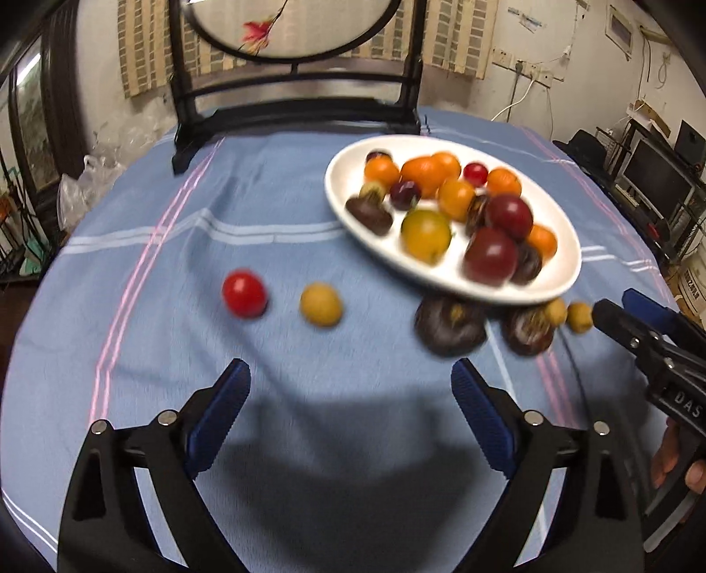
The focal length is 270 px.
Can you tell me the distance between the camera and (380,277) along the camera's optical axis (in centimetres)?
19.4

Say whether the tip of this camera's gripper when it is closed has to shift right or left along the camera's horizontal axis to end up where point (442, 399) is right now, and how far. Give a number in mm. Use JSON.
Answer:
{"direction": "right", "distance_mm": 54}

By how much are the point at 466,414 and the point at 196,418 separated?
0.320 ft

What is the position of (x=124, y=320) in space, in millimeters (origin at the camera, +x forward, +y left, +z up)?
(154, 173, -24)

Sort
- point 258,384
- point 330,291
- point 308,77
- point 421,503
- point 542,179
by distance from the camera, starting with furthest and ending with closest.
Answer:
point 542,179 > point 308,77 > point 330,291 > point 258,384 > point 421,503

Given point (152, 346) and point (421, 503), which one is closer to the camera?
point (421, 503)

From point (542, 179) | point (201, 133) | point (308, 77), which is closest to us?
point (308, 77)

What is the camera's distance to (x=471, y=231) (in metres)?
0.207

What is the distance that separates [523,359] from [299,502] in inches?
6.54

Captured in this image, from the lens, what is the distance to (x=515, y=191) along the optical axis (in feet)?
0.793

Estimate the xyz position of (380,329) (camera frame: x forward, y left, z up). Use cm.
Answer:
(16.9, -1.9, -2.5)

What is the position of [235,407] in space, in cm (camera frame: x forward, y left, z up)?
(9.3, 4.5, -4.7)

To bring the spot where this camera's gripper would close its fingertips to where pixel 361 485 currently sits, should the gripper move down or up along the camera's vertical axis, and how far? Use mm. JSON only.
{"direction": "down", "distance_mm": 63}

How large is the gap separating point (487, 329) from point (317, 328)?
4.58 inches

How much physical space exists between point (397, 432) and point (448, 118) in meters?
0.597

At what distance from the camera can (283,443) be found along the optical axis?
121 millimetres

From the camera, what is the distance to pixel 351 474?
0.371ft

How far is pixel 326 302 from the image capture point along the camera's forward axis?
0.516ft

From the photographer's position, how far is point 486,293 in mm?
144

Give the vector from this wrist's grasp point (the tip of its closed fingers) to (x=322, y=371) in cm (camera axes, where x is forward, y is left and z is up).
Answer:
(2.0, 1.5, -1.3)

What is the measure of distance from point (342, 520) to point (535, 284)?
0.212 meters

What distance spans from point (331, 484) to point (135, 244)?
0.262 m

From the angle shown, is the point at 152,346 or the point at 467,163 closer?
the point at 152,346

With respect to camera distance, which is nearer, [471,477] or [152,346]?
[471,477]

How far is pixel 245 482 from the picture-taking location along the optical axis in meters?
0.105

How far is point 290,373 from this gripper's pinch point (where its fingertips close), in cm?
4.0

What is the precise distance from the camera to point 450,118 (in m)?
0.477
